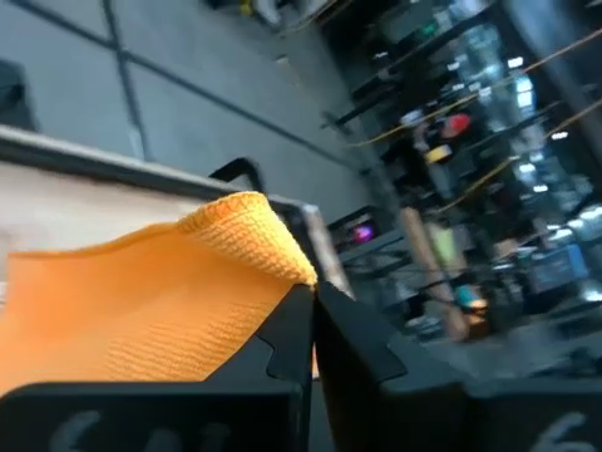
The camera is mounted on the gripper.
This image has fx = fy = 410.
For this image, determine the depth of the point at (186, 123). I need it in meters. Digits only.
2.35

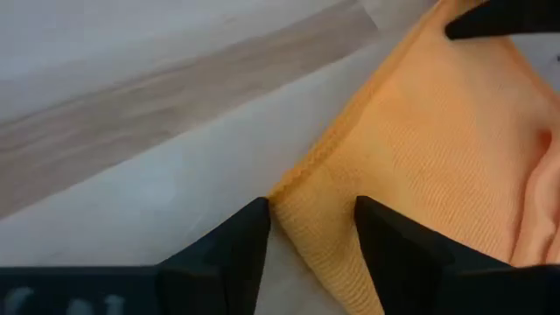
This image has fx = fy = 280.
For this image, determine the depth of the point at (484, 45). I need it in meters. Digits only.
0.16

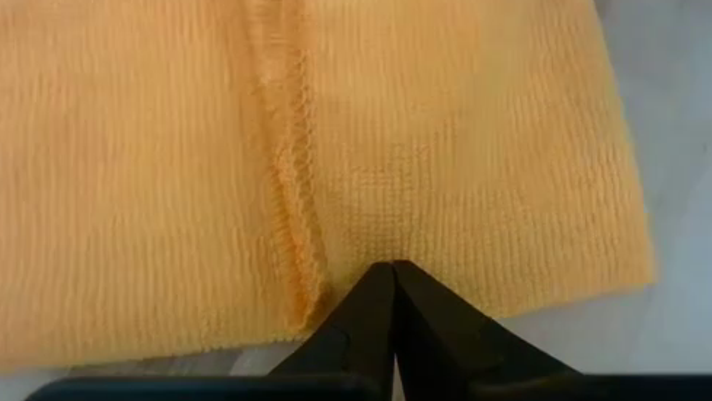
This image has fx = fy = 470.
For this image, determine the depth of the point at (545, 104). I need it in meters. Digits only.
0.12

